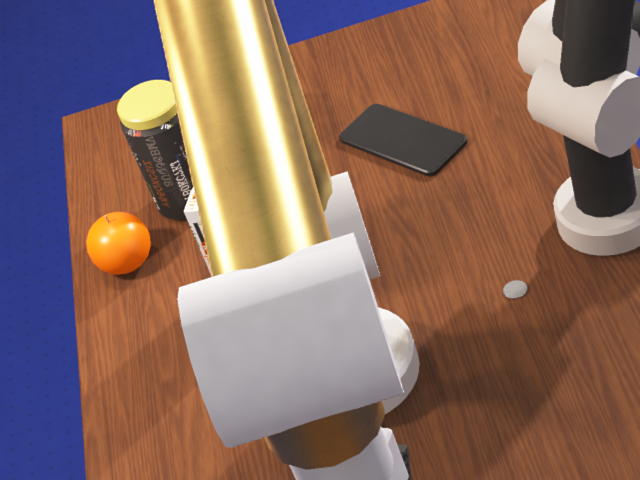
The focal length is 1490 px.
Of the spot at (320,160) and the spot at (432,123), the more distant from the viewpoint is the spot at (432,123).
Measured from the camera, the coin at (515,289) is 4.8 ft away.
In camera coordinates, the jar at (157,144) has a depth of 5.2 ft.
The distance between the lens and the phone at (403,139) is 5.5 ft.
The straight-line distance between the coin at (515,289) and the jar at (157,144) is 1.4 ft.
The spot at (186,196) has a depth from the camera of 5.4 ft.
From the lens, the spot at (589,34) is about 4.4 ft away.
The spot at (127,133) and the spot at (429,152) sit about 1.1 ft from each other.
